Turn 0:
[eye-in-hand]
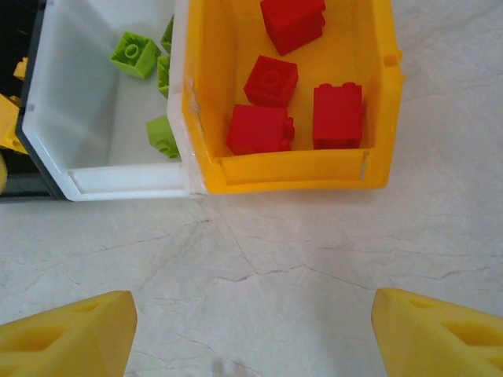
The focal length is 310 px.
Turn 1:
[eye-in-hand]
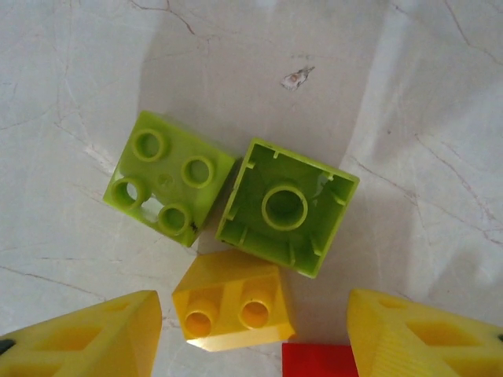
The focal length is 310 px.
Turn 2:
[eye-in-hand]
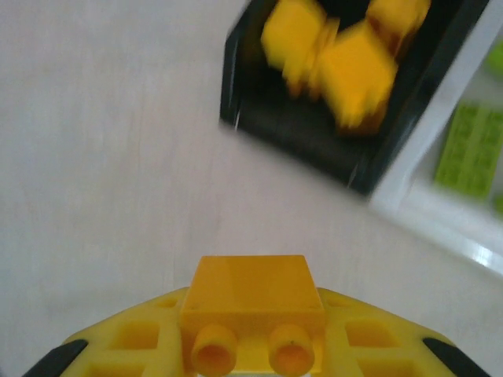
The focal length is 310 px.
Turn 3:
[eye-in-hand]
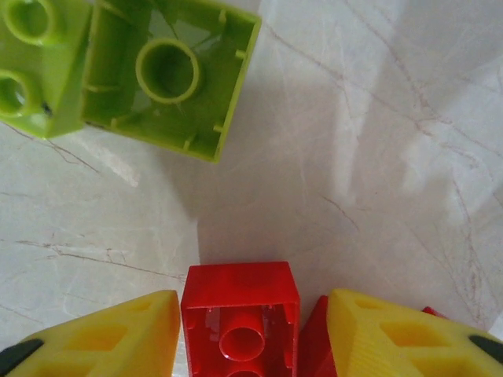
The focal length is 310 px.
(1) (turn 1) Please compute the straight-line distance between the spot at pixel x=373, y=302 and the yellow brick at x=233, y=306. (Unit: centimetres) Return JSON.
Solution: {"value_cm": 3.7}
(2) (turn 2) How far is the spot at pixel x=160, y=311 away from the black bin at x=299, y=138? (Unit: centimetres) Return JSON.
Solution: {"value_cm": 15.4}
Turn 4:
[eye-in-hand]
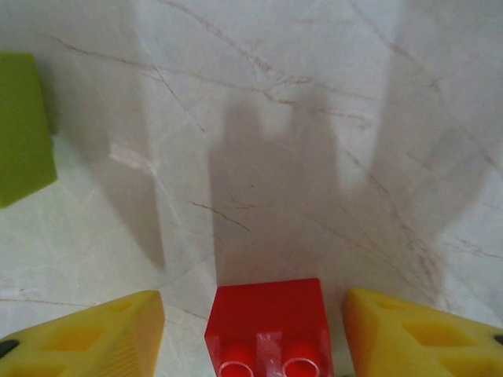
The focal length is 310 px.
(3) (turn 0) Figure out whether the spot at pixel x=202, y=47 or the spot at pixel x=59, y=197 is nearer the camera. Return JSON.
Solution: {"value": "spot at pixel x=202, y=47"}
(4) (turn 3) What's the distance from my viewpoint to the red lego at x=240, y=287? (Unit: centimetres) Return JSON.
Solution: {"value_cm": 8.6}
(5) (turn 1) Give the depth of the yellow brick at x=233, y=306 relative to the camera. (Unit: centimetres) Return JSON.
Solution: {"value_cm": 8.7}
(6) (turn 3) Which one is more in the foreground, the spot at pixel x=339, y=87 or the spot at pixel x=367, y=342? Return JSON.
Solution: {"value": "spot at pixel x=367, y=342"}
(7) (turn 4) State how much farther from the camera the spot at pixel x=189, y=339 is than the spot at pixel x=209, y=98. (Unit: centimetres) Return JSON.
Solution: {"value_cm": 3.0}
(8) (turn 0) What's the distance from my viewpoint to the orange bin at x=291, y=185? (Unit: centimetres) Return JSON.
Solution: {"value_cm": 20.5}
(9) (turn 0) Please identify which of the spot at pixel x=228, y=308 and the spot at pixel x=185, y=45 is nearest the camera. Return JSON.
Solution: {"value": "spot at pixel x=185, y=45"}
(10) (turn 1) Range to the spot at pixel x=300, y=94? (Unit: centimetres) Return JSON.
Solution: {"value_cm": 10.3}
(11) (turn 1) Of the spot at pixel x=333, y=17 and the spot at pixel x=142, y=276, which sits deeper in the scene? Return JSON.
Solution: {"value": "spot at pixel x=142, y=276"}
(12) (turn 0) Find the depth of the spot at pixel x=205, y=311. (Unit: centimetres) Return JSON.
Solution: {"value_cm": 23.5}
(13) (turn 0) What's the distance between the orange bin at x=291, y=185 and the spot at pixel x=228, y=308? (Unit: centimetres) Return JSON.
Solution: {"value_cm": 10.5}
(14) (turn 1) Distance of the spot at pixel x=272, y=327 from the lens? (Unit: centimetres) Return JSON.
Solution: {"value_cm": 8.7}
